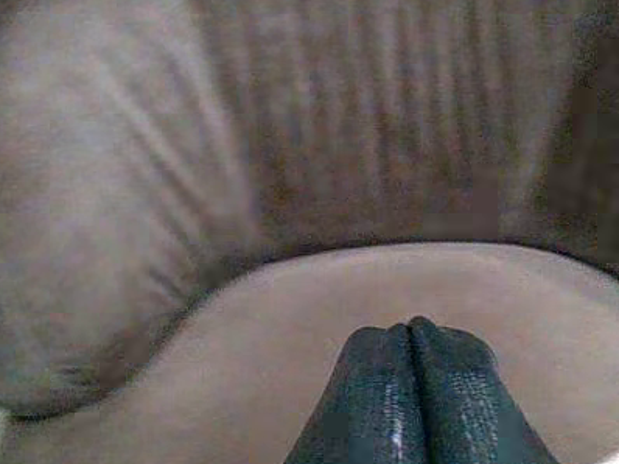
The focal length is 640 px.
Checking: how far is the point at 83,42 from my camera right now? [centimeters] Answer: 58.3
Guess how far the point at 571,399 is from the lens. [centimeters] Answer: 51.7
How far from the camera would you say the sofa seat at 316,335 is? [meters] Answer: 0.611
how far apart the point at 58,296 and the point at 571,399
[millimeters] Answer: 439
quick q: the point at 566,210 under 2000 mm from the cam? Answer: yes
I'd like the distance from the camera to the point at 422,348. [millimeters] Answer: 81
